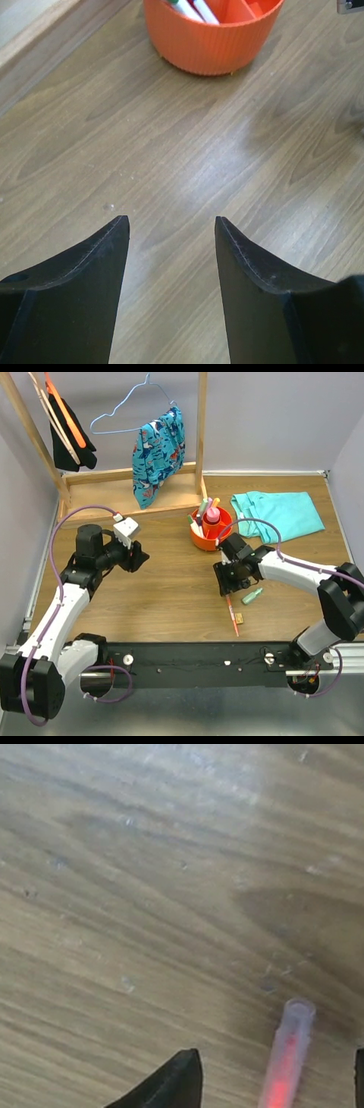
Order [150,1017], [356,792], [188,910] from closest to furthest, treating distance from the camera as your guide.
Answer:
[356,792] < [188,910] < [150,1017]

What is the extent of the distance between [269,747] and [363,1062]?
72 mm

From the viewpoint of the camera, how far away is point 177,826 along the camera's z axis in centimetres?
14.2

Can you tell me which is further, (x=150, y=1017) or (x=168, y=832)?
(x=150, y=1017)

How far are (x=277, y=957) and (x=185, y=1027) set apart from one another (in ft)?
0.126

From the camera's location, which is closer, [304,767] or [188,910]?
[304,767]

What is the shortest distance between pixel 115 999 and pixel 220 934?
0.136 ft

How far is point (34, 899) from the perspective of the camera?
0.166 m

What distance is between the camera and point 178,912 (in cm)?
15.2

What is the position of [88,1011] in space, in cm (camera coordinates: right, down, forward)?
(-2.8, 2.6, 17.9)

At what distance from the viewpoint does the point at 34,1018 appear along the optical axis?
0.188 meters

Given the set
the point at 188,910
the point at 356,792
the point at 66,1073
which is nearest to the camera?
the point at 356,792

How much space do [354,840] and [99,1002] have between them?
9.0cm

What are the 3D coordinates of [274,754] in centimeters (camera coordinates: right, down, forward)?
(2.0, -3.7, 12.6)

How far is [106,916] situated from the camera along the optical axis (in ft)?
0.526

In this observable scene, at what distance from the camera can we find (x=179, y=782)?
0.136 metres

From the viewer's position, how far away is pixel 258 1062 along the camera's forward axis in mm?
167

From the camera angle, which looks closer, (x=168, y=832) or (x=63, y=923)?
(x=168, y=832)

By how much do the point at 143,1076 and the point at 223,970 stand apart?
5.2 centimetres

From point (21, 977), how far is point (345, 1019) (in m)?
0.097

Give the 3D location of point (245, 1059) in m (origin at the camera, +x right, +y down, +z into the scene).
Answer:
(0.019, 0.040, 0.168)

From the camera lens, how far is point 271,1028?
0.523 ft

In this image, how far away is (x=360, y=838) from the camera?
0.127 metres
